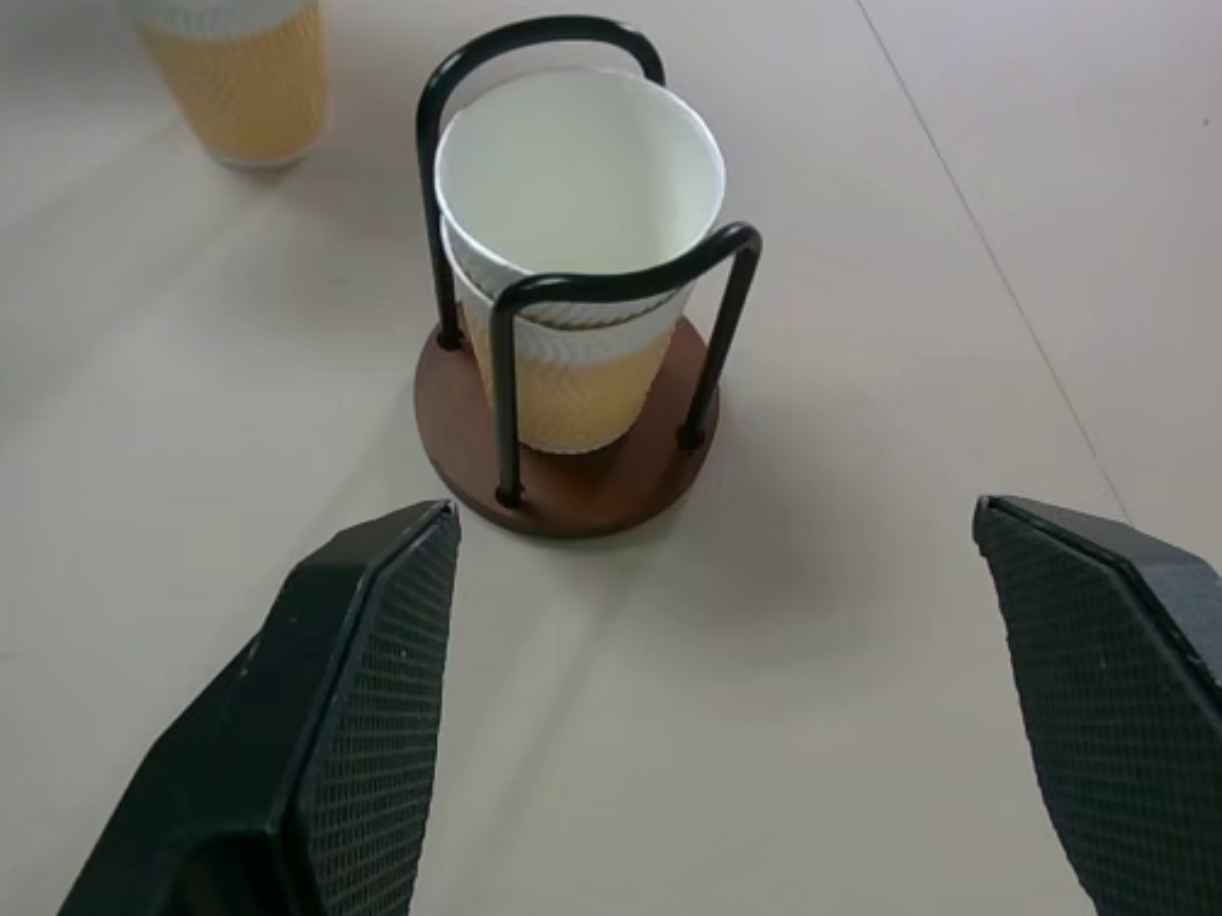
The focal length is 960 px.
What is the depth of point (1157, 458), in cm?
35.6
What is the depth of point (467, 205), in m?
0.249
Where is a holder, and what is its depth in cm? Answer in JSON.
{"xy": [611, 489], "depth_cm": 31.4}
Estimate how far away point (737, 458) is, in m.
0.333
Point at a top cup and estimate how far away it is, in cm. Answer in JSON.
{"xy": [572, 168], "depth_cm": 26.3}
